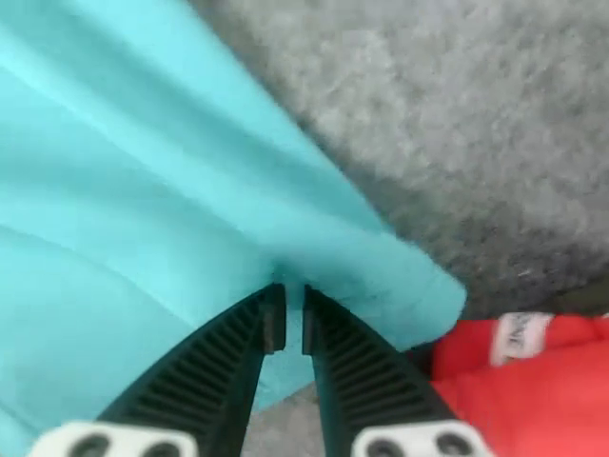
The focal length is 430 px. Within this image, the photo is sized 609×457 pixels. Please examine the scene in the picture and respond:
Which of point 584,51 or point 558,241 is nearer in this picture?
point 584,51

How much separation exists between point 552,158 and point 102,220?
0.13 meters

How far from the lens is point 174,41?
10.2 centimetres

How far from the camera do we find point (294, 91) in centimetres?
11.1

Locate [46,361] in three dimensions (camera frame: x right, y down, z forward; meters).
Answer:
(-0.087, 0.043, 0.139)

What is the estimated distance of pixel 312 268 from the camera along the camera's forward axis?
0.12 metres

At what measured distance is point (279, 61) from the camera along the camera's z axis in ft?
0.35

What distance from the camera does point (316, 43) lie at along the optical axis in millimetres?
107

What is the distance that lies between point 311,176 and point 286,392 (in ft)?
0.24

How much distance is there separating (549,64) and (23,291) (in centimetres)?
16.1

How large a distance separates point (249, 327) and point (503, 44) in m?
0.10

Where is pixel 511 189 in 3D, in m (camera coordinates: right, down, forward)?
(0.057, -0.011, 0.124)

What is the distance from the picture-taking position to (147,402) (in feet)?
0.27

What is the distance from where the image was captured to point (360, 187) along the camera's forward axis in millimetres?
121

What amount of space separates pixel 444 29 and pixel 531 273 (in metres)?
0.08

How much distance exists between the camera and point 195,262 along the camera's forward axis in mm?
126

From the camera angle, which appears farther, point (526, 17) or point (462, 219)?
point (462, 219)

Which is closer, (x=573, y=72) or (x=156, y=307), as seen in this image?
(x=573, y=72)

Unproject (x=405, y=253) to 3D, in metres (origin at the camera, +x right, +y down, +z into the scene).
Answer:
(0.026, 0.007, 0.123)

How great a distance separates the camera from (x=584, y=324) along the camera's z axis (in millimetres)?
111
